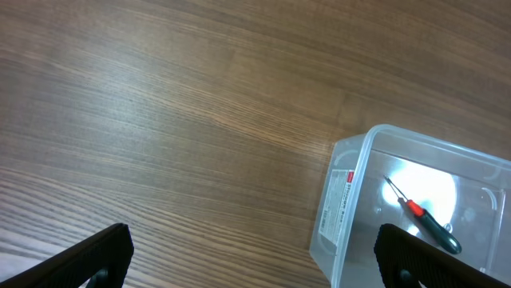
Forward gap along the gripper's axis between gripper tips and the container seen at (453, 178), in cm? 25.0
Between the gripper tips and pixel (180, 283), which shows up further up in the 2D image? the gripper tips
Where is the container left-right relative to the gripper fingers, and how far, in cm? 29.3 to the right
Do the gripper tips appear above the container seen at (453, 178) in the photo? no
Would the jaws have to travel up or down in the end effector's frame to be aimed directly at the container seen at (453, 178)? down
